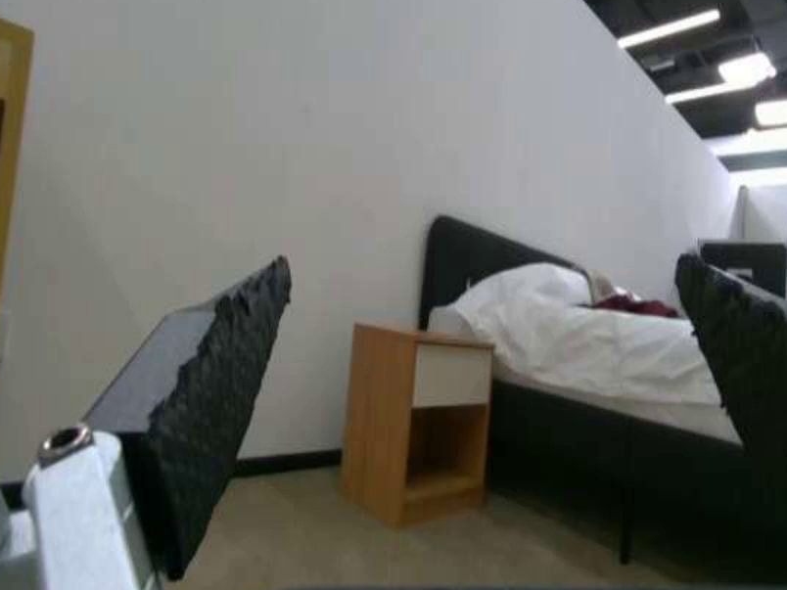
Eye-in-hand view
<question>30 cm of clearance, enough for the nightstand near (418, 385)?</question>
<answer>no</answer>
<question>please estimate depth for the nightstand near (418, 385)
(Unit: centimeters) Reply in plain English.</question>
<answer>The nightstand near (418, 385) appears at a camera distance of 138.0 cm.</answer>
